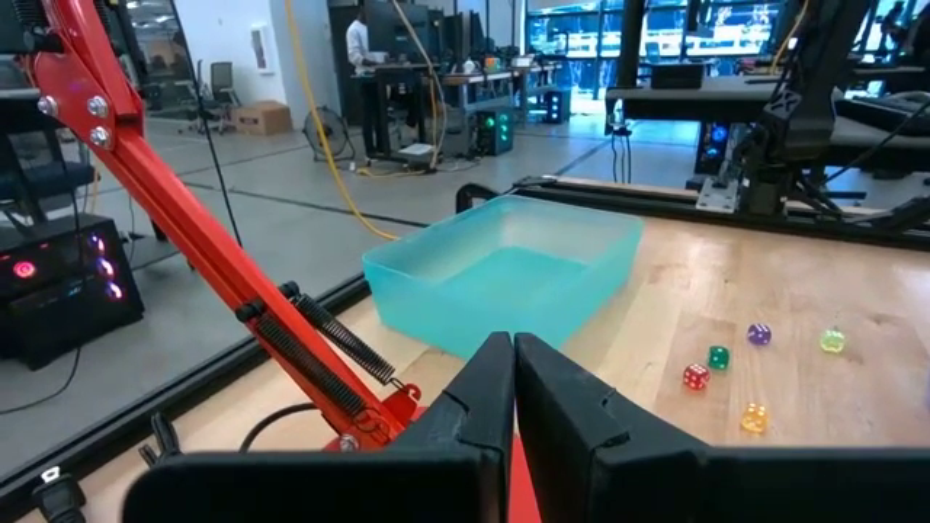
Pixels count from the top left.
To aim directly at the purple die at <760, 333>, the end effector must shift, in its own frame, down.
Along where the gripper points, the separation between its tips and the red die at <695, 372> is 8 inches.
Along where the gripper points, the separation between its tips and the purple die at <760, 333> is 10 inches.
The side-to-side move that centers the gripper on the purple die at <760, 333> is 9 inches right.
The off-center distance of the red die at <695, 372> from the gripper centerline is 6 inches right.
